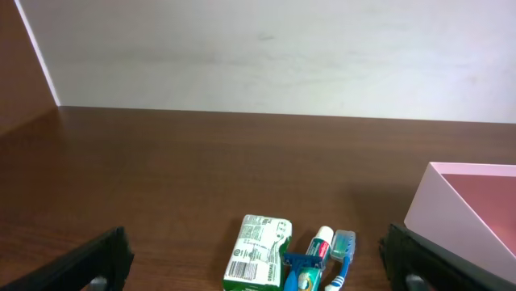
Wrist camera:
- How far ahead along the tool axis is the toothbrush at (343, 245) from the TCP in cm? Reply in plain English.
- Ignoring sideways offset, the toothbrush at (343, 245) is ahead of the fingertips along the approach axis by 13.7cm.
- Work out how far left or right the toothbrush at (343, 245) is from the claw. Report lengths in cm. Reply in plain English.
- The off-center distance of the toothbrush at (343, 245) from the gripper centerline is 9.3cm to the right.
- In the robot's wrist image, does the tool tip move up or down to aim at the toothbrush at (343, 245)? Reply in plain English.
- To be aimed dead at the toothbrush at (343, 245), I should move in my camera view down.
